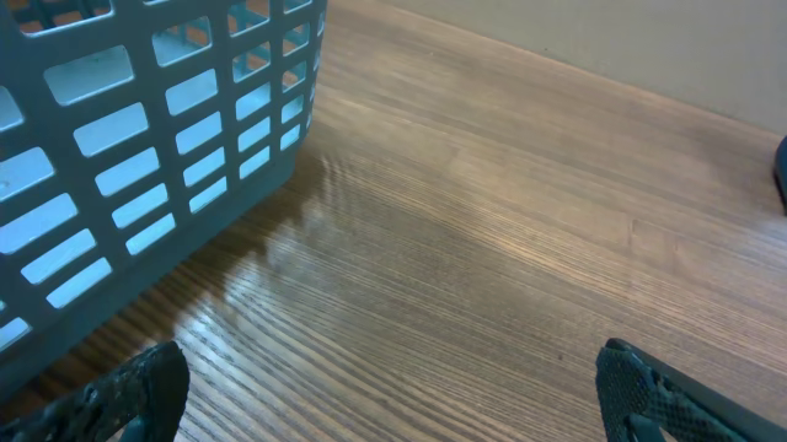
* **the basket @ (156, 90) side relative to gripper (left/right):** left
* **fingertip approach offset of the basket:** 0.089m
